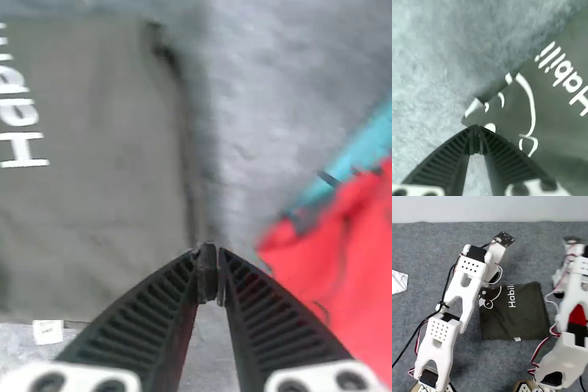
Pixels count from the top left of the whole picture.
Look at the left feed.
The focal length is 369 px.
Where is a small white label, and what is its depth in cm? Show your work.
Location: (49, 332)
Edge pixels: (32, 332), (63, 332)
Apparent span = 63 - 32 = 31 px
Real span ≈ 2.2 cm
Depth = focal length · real span / apparent span = 369 · 2.2 / 31 = 26.2 cm
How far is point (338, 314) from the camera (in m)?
0.201
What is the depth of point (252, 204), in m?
0.210
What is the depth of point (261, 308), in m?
0.100
